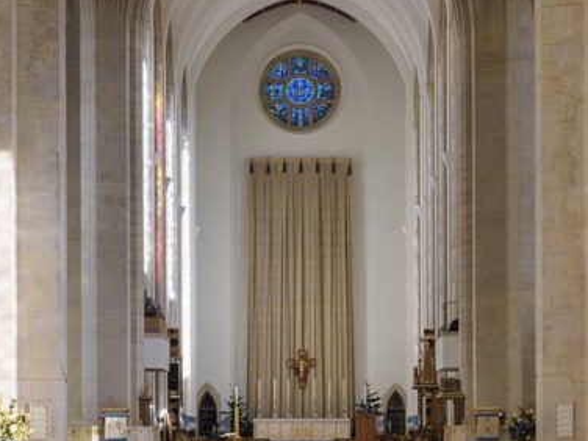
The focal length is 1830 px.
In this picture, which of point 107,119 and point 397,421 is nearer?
point 107,119

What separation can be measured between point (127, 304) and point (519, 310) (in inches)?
297

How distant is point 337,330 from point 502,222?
21.3m

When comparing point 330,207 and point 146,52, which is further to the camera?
point 330,207

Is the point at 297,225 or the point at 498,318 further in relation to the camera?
the point at 297,225

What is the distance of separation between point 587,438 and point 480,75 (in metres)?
11.5

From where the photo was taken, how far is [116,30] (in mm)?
34804

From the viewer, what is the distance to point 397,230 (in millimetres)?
56283

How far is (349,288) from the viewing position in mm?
55864

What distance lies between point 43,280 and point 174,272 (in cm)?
2081

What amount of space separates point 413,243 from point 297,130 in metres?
5.39

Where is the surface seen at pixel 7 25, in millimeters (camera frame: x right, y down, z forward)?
(-4010, -2721, 25656)

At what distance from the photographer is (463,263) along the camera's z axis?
35.9 metres

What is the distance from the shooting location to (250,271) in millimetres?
55802

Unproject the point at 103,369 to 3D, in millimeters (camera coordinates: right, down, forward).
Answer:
(-3563, 2801, 34385)

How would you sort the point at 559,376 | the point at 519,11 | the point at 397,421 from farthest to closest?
the point at 397,421 > the point at 519,11 > the point at 559,376

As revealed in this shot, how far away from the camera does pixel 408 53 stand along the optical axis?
168ft

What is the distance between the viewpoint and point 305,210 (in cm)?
5572

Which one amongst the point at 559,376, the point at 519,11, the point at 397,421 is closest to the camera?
the point at 559,376

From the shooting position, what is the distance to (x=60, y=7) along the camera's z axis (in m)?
27.4

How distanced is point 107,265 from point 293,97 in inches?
861

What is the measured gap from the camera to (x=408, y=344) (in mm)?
54916

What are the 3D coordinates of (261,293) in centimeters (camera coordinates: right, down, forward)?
(-97, 220, 5561)
